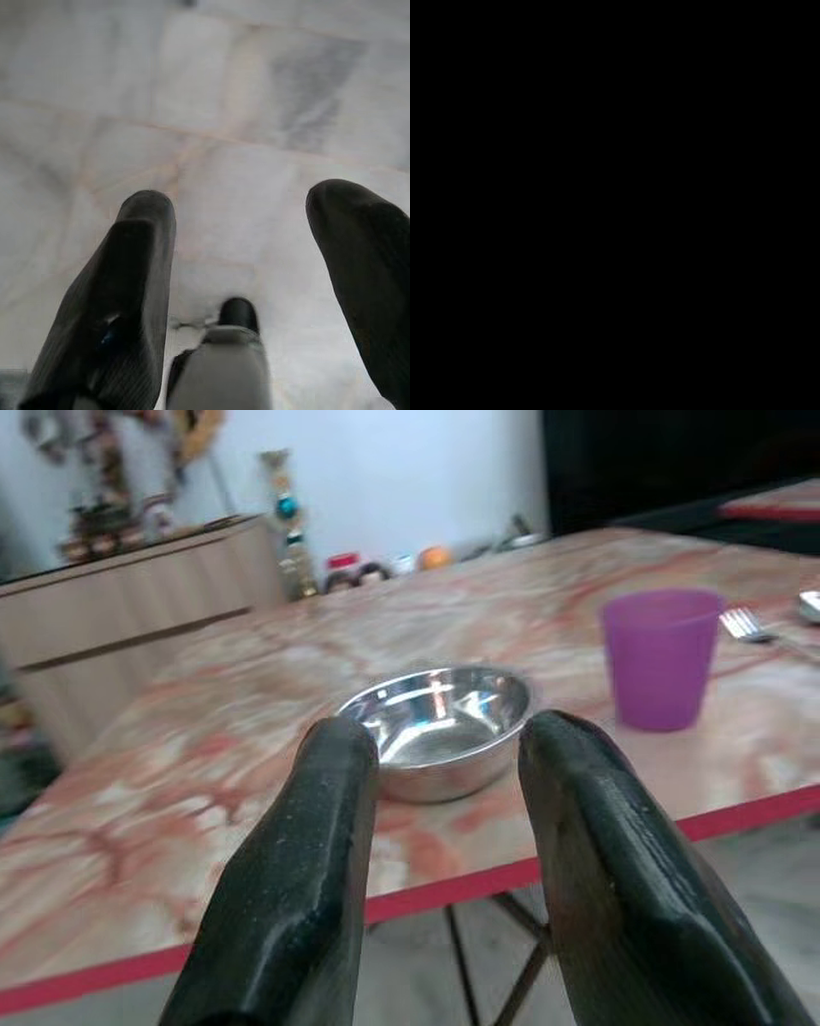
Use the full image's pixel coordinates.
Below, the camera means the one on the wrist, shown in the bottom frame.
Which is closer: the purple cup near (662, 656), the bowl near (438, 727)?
Closer: the purple cup
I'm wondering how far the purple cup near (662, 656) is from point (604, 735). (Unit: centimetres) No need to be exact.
I'd say 26 cm.
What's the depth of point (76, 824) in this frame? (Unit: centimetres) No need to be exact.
About 41 cm from the camera.
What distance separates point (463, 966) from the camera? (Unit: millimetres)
I'd say 856 mm.
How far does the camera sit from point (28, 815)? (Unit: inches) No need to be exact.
Approximately 18 in.
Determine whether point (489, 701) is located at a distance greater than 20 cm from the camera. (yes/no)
Yes.
